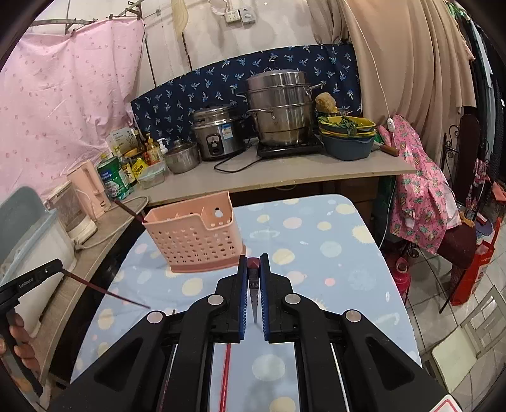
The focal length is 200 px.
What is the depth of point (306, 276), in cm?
34.6
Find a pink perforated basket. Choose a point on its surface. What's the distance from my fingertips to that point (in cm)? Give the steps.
Where the fingertips would meet: pixel (256, 267), depth ≈ 12.9 cm
Pink perforated basket: pixel (189, 241), depth ≈ 37.1 cm
Forward = object depth - fingertip depth = 37.1 - 12.9 = 24.2 cm
Right of the fingertips ≈ -12.8 cm
Down from the fingertips ≈ 2.0 cm
Distance = √(forward² + right² + down²) = √(24.2² + (-12.8)² + 2.0²) = 27.4 cm
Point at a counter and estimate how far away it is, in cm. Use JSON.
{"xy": [284, 177], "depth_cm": 64.0}
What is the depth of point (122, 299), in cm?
36.7
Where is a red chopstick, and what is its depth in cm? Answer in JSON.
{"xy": [225, 374], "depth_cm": 21.9}
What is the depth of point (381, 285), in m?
0.282
